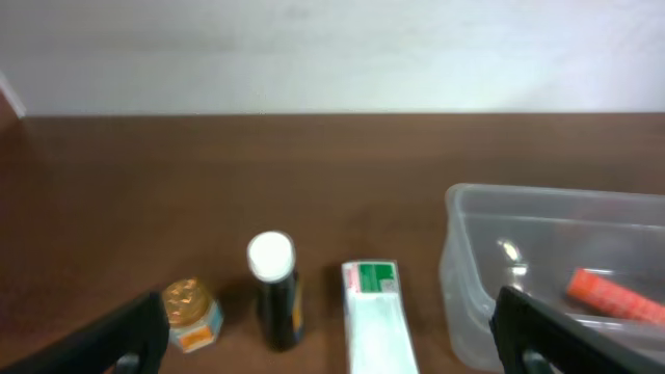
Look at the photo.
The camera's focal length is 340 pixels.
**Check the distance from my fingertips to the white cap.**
144 millimeters

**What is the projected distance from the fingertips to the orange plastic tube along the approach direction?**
154 millimeters

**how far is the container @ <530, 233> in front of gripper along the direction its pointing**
207 millimeters

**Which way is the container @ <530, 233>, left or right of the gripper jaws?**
Right

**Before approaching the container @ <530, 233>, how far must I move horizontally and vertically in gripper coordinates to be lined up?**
194 millimeters right; 113 millimeters down

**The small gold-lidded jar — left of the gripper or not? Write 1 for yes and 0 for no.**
1

